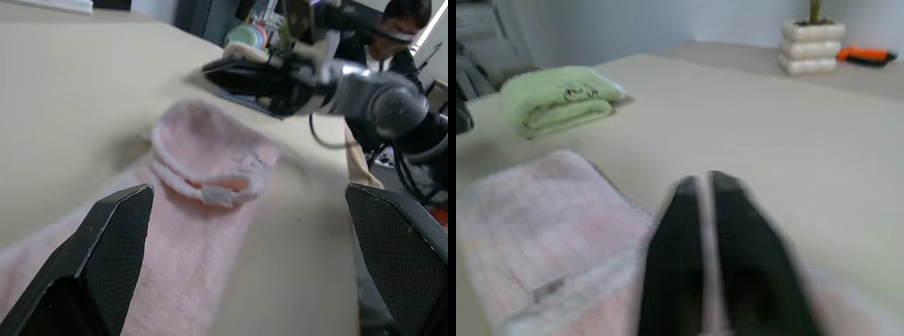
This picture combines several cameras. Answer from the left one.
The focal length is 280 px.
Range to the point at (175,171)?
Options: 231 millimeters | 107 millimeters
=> 231 millimeters
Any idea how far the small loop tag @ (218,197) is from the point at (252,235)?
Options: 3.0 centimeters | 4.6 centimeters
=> 4.6 centimeters
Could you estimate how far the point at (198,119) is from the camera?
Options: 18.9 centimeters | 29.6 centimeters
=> 29.6 centimeters
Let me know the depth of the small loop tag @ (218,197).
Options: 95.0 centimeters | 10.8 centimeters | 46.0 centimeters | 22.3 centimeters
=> 22.3 centimeters
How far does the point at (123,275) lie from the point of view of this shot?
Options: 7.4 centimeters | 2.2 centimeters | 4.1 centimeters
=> 7.4 centimeters
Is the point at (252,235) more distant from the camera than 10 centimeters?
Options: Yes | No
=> Yes
